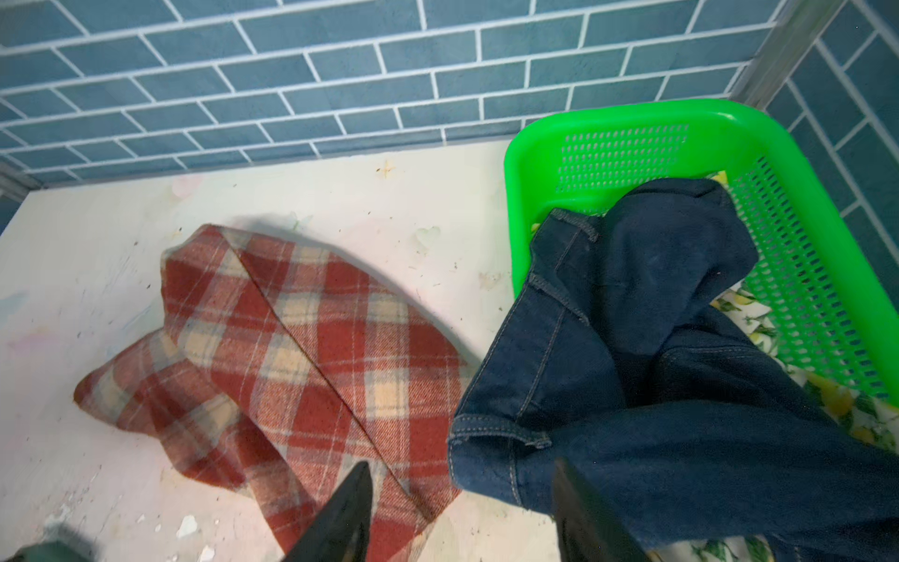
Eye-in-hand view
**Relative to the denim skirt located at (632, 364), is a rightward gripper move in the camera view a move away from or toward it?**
toward

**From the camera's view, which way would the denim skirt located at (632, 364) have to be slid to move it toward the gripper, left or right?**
left

